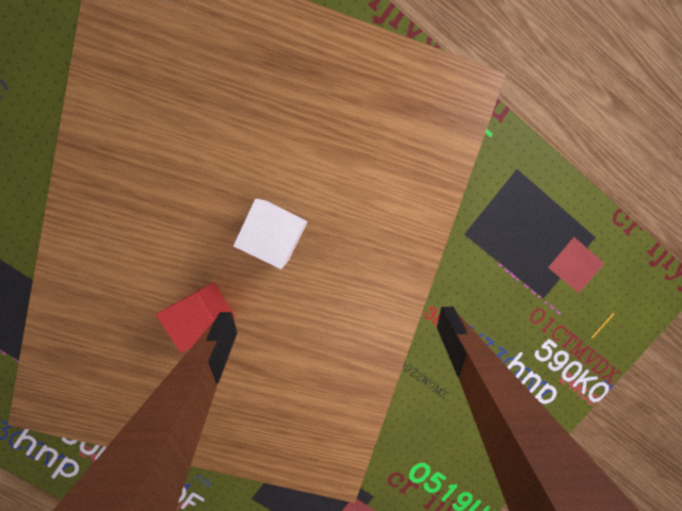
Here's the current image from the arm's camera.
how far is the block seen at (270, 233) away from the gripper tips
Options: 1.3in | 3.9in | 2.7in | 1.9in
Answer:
3.9in
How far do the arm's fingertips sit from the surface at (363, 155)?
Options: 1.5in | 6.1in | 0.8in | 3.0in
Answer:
6.1in
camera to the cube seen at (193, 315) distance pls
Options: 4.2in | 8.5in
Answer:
8.5in
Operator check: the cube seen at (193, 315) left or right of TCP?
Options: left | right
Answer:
left
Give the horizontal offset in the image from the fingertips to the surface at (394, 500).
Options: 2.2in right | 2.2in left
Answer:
2.2in right
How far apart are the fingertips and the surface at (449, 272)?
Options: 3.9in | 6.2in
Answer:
6.2in
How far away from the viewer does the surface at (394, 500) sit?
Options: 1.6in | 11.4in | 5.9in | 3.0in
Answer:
11.4in
